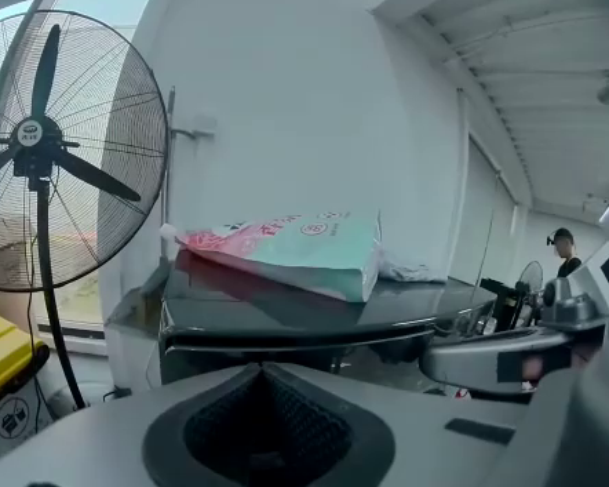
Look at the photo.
Which is nearer in depth, pixel (296, 116) or the detergent drawer at (294, 334)?
The detergent drawer at (294, 334)

What is the Euclidean distance between the detergent drawer at (294, 334) and pixel (296, 116)?
95.3 cm

Which has the larger distance to the camera, pixel (345, 134) or pixel (298, 371)?
Pixel (345, 134)

Please tell me the depth of pixel (331, 102) as seen from the camera.
92.7 cm

Which is the more faraway one, pixel (398, 119) or pixel (110, 300)?
Pixel (398, 119)

What's the distance from my viewpoint to pixel (181, 300)?
12.0 cm

